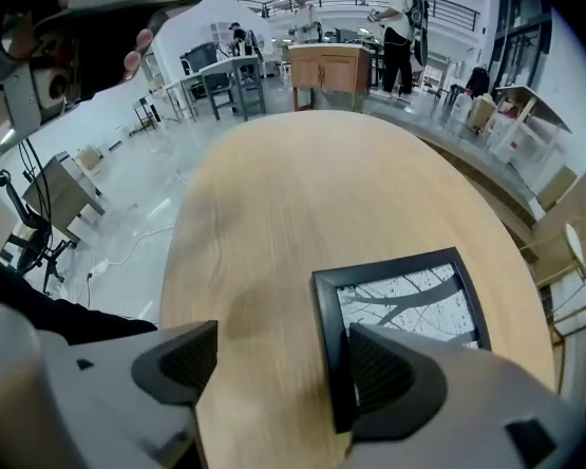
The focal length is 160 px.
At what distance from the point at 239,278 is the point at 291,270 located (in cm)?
4.7

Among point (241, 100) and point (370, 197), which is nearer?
point (370, 197)

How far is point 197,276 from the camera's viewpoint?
133mm

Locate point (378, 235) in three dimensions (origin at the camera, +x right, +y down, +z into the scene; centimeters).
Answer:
(8.6, 0.0, 15.2)

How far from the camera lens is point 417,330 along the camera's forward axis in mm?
85

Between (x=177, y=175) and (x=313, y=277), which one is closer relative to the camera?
(x=313, y=277)

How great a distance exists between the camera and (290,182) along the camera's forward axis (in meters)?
0.204

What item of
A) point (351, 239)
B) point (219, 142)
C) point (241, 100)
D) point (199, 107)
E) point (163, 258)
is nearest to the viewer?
point (351, 239)

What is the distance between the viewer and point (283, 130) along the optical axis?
31.5 centimetres

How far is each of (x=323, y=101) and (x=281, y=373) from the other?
2.065 m

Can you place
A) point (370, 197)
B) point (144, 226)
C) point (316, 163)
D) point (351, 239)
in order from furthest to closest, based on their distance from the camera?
1. point (144, 226)
2. point (316, 163)
3. point (370, 197)
4. point (351, 239)

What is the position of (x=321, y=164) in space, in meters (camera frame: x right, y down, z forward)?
(0.043, -0.104, 0.227)

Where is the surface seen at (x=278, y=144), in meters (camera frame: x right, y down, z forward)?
(-0.025, -0.168, 0.274)

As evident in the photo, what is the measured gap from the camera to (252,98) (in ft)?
5.704

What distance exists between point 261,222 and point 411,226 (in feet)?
0.540

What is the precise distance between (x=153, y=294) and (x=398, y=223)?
0.920 meters

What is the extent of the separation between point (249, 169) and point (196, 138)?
6.715ft

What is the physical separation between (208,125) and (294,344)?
8.962ft

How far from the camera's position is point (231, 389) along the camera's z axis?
0.080m

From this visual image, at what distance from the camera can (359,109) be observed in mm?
1242

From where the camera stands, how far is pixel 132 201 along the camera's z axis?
0.953m

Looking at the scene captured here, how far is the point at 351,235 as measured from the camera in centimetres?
15.3

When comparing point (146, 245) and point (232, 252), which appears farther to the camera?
point (146, 245)
